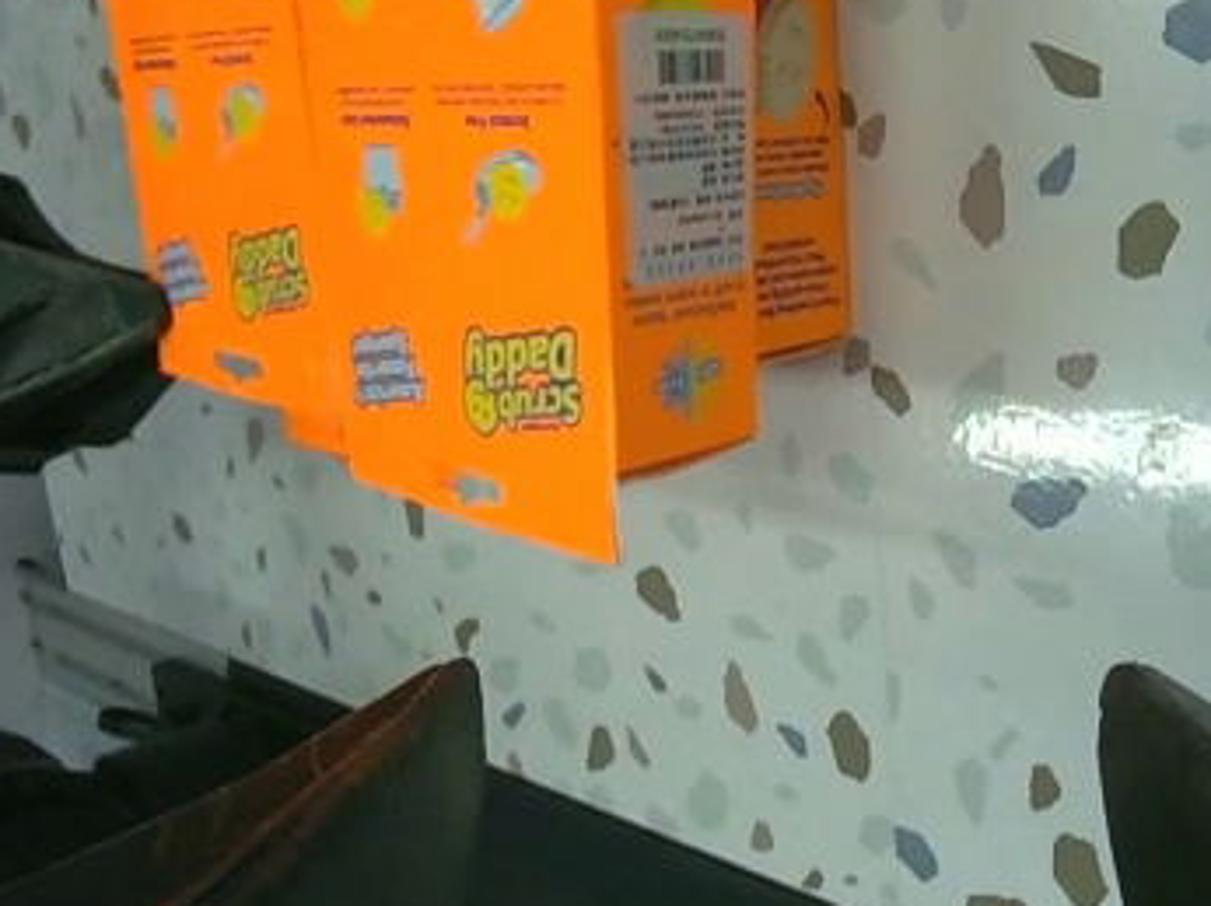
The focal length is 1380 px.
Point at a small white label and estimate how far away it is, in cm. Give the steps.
Location: (684, 61)
Endpoints: (682, 10), (691, 276)
Size in pixels = √((691 − 682)² + (276 − 10)²) = 266 px
Actual size ≈ 4.9 cm
Distance = focal length × actual size ÷ size in pixels = 1380 × 4.9 ÷ 266 = 25.4 cm
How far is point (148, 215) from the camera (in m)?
0.379
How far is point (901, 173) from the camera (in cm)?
30.7
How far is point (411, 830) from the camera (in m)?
0.119
